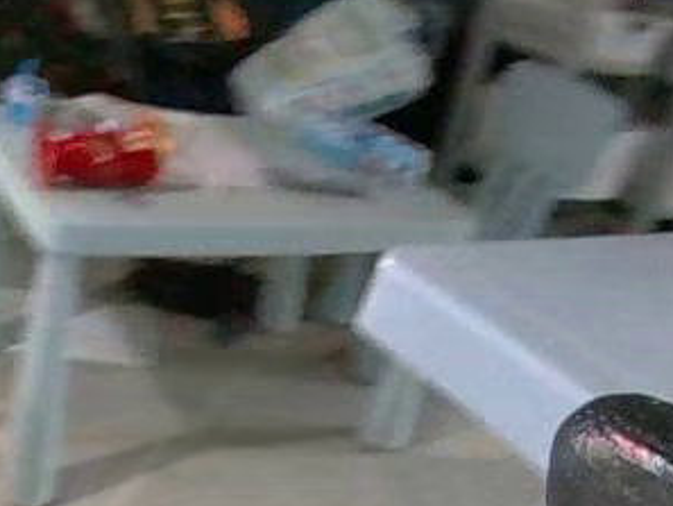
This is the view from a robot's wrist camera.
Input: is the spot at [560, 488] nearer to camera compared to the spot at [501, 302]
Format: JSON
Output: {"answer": true}
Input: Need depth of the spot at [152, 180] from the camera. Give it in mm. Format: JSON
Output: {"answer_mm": 1255}
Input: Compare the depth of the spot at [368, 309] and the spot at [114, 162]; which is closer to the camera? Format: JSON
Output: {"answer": "spot at [368, 309]"}
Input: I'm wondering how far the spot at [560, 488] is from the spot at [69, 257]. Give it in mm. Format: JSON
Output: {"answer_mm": 1083}
